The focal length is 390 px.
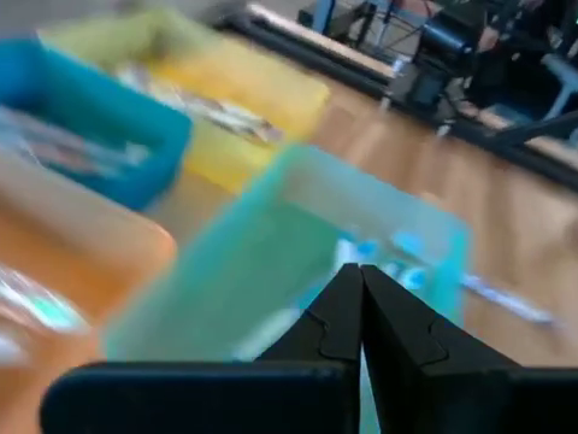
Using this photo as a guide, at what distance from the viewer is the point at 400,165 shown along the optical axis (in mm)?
543

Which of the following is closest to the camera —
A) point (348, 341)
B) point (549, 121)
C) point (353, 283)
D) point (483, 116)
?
point (348, 341)

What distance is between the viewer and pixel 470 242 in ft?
1.49

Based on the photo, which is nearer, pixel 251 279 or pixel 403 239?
pixel 251 279

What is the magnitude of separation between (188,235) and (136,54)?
0.30 metres

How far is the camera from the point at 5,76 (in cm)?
37.5

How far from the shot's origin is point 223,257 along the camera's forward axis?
0.33 m

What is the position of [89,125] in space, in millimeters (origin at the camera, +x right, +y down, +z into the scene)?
(-196, -90, 402)

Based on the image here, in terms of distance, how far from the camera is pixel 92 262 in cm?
29.9

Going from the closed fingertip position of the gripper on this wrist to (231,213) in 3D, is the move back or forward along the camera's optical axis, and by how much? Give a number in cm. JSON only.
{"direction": "forward", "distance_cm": 19.1}

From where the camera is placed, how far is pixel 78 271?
0.30 m

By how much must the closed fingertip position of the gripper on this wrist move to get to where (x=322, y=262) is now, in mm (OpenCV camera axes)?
(13, 23, 264)

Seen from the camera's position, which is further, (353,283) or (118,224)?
(118,224)

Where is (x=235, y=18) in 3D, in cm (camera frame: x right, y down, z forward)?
(-9.5, -35.7, 71.2)

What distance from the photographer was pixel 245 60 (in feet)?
1.68

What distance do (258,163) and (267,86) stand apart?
0.19m

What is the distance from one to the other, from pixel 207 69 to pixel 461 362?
547mm

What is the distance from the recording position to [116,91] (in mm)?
372

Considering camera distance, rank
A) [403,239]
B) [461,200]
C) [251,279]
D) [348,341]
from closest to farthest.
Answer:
[348,341]
[251,279]
[403,239]
[461,200]

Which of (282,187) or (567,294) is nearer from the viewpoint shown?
(282,187)

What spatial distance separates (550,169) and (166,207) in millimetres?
621

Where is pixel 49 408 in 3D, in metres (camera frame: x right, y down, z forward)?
(-0.022, 0.017, 0.037)

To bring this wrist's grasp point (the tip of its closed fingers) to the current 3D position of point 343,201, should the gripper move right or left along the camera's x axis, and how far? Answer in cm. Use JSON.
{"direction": "right", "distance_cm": 3.6}

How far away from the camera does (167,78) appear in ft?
1.78

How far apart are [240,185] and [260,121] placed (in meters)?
0.15

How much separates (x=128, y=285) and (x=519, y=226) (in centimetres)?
48.6

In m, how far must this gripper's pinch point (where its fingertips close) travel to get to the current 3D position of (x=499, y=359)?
0.05
